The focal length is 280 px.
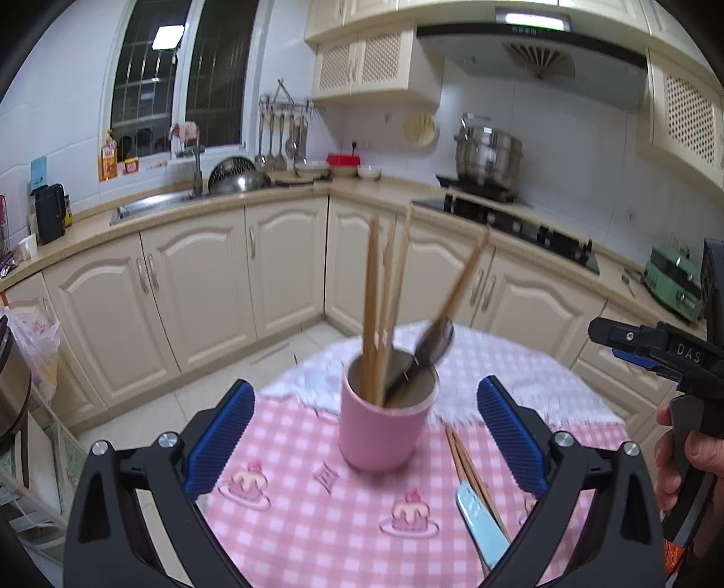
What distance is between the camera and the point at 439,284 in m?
1.007

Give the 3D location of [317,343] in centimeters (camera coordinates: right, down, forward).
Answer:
(-25.6, 21.8, 148.5)

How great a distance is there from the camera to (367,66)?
1093mm

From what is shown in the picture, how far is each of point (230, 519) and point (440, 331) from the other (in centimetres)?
26.0

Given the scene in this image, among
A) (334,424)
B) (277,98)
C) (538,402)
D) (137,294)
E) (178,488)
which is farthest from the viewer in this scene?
(277,98)

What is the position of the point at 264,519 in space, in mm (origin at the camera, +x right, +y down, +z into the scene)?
(-91, 197, 184)

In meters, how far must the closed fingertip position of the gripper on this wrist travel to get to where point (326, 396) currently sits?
0.216

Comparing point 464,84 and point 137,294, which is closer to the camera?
point 137,294

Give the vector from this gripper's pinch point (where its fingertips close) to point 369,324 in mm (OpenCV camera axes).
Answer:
(4, -15, 113)

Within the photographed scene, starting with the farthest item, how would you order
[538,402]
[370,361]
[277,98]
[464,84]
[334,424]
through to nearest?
[277,98] → [464,84] → [538,402] → [334,424] → [370,361]

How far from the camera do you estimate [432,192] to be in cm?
135.2

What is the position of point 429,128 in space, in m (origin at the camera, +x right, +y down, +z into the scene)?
(0.358, -0.971, 1.303)

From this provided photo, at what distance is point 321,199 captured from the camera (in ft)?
4.041

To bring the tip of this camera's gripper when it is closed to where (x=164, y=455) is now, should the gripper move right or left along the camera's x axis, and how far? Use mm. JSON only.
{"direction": "left", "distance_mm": 57}

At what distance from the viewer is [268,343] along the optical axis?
1380 mm

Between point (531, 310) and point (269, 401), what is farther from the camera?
point (531, 310)

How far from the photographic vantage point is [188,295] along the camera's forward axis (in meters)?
0.936

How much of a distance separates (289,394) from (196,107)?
1635 mm

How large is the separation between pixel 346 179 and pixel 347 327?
2.861 feet

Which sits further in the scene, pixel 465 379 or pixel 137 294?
pixel 137 294

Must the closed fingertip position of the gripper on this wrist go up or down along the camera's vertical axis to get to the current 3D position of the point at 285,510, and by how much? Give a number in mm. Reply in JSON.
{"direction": "down", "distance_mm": 156}

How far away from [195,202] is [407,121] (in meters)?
1.230

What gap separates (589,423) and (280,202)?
1215 millimetres

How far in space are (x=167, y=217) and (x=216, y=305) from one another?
17.19 inches

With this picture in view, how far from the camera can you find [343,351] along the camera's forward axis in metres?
0.402

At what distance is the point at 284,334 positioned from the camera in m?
1.447

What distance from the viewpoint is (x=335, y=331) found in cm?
158.8
